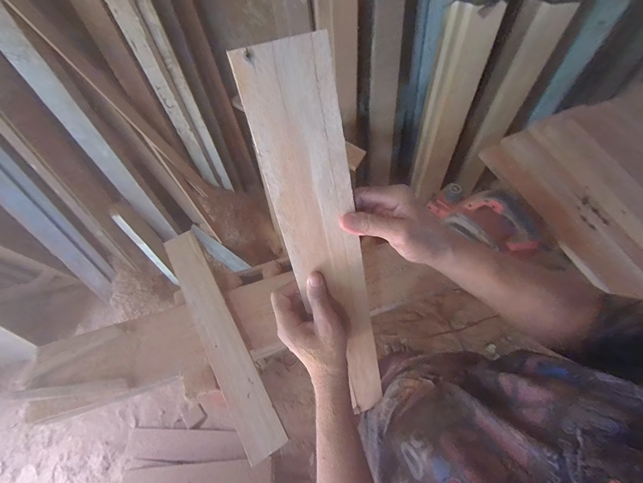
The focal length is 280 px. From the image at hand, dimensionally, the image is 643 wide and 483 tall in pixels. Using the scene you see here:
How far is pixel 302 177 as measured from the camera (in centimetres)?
28.6

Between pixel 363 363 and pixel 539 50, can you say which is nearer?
pixel 363 363

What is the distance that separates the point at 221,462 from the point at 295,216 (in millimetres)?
1189

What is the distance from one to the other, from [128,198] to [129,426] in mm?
942

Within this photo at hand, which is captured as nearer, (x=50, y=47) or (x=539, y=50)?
(x=50, y=47)

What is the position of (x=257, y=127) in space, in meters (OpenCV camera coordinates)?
(-0.059, -0.105, 0.256)

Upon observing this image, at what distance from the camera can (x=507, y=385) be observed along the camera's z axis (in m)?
0.294

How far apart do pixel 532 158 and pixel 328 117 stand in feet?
2.577

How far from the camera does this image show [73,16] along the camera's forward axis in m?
0.652

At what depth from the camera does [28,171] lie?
79.5 centimetres

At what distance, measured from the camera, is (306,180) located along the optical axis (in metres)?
0.289

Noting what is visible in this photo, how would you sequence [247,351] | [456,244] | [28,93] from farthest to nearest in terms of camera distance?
[28,93] > [247,351] > [456,244]

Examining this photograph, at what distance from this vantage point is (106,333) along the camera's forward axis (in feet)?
2.124

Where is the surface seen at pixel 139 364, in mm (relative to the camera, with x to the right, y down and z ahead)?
(-408, 275, 625)

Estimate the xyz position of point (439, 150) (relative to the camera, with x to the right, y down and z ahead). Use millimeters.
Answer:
(454, -349, 1072)

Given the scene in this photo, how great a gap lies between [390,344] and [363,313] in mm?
1014

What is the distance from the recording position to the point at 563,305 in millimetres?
317

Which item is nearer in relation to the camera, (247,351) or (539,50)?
(247,351)

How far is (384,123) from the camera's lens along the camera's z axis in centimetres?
105.0

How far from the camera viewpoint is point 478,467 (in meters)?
0.236

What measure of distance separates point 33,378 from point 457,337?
57.08 inches

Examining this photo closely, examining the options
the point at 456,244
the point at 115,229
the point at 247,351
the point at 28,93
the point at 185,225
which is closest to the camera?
the point at 456,244

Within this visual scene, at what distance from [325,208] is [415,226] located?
98 millimetres
